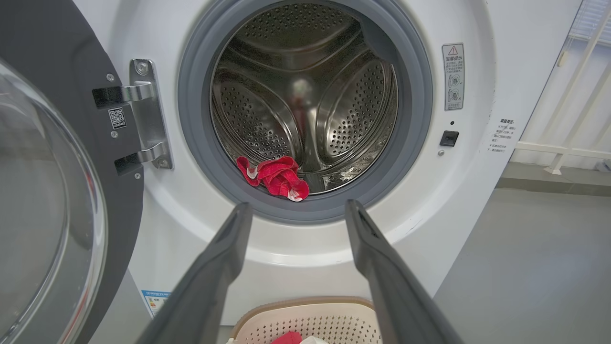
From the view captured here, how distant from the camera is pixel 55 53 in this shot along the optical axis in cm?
16.8

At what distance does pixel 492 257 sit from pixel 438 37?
0.802 meters

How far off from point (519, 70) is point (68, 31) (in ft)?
1.490

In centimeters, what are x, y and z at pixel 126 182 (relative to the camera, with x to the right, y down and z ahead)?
(-19.7, 1.7, 25.3)

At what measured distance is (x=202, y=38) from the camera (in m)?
0.249

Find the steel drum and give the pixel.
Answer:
(305,95)

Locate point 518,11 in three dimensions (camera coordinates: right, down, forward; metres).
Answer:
(0.232, -0.169, 0.233)

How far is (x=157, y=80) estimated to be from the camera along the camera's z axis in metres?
0.266

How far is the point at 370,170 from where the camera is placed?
377 millimetres

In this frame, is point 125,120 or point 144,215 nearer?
point 125,120

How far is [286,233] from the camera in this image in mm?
385

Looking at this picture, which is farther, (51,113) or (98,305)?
(98,305)

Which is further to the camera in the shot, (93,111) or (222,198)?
(222,198)

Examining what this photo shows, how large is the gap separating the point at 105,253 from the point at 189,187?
0.409 feet

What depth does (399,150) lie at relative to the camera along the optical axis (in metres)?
0.327

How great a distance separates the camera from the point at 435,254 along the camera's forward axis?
0.396 meters

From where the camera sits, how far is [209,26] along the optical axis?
9.65 inches

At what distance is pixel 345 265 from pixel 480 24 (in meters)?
0.382
